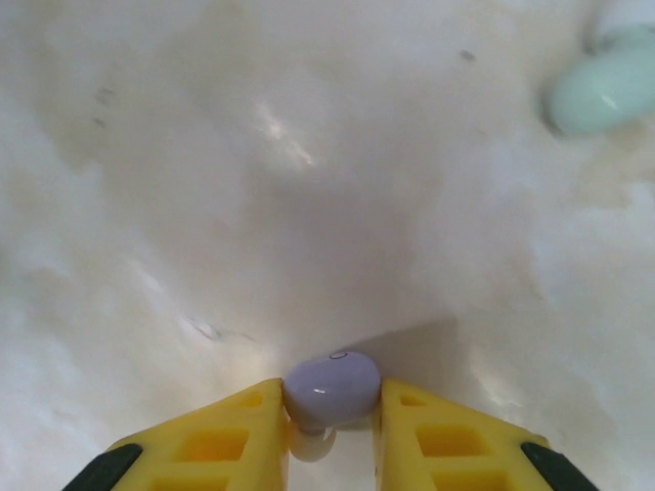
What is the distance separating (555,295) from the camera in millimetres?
89

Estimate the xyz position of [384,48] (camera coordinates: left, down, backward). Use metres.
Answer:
(-0.012, -0.042, -0.084)

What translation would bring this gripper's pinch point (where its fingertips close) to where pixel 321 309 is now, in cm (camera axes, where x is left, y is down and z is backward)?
(0.3, -2.1, 0.1)

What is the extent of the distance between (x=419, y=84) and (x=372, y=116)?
0.012m

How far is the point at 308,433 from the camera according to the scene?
9.0cm

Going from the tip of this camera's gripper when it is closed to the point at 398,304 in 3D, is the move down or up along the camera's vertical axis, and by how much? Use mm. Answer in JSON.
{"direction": "up", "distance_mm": 22}

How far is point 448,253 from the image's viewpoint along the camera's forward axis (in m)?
0.089

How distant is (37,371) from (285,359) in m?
0.063

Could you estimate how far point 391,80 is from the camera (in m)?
0.085

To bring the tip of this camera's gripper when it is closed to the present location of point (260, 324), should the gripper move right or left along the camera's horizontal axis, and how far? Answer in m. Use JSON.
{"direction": "left", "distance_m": 0.017}

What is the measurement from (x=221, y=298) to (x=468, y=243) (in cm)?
5.8

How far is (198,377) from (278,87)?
7.0cm

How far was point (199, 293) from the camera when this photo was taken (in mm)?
94

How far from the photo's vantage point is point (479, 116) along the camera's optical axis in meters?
0.085

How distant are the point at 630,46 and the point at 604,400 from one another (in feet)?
0.246

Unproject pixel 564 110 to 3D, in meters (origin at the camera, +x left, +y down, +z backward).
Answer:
(-0.045, -0.026, -0.077)

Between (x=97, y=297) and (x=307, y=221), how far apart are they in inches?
2.13

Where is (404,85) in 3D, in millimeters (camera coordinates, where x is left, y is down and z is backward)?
(-16, -34, -85)

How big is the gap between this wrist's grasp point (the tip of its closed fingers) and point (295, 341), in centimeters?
1.6

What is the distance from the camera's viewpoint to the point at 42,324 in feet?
0.319

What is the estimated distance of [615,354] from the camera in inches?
3.54

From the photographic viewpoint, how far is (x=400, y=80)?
0.085 m
